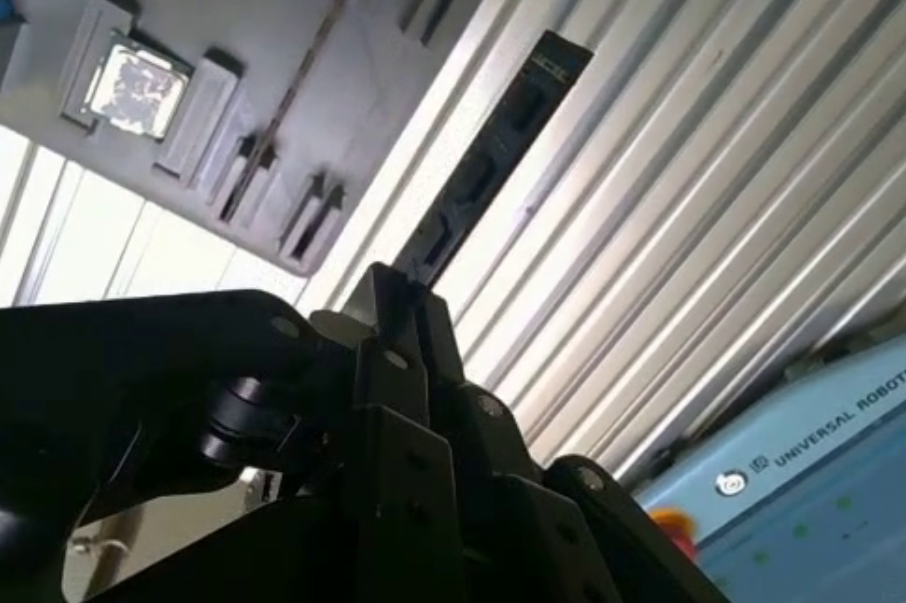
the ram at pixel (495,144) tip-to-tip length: 5.4 centimetres
